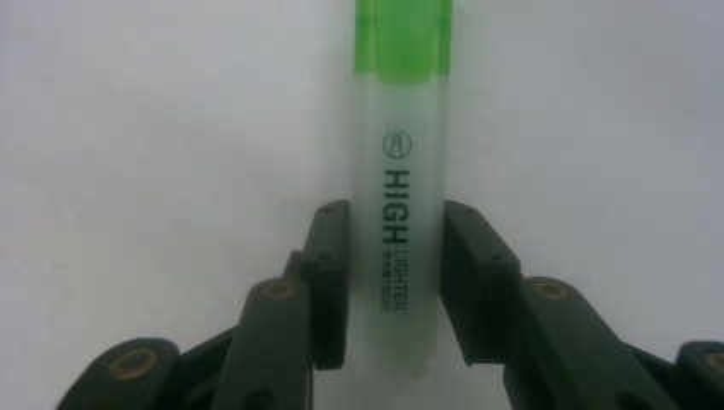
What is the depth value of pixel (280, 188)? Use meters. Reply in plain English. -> It's about 0.128 m away.
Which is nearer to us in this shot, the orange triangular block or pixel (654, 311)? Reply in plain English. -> This photo doesn't show any orange triangular block.
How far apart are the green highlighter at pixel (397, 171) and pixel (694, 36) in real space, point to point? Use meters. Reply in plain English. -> Straight line: 0.116 m.
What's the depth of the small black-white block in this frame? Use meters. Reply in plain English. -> I don't see a small black-white block.
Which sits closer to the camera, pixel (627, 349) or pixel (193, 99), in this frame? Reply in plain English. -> Pixel (627, 349) is closer.
